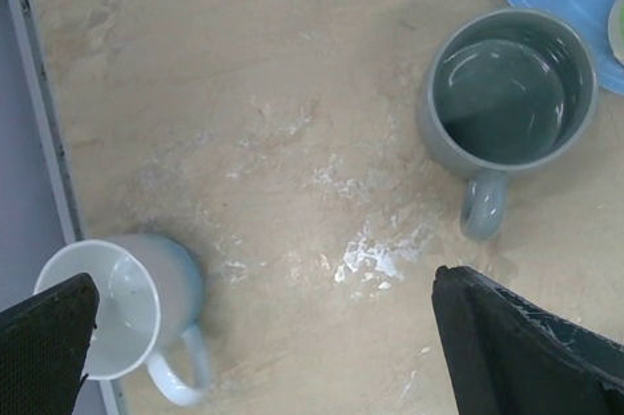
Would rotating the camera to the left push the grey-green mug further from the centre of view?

yes

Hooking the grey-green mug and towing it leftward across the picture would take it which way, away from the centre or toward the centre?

toward the centre

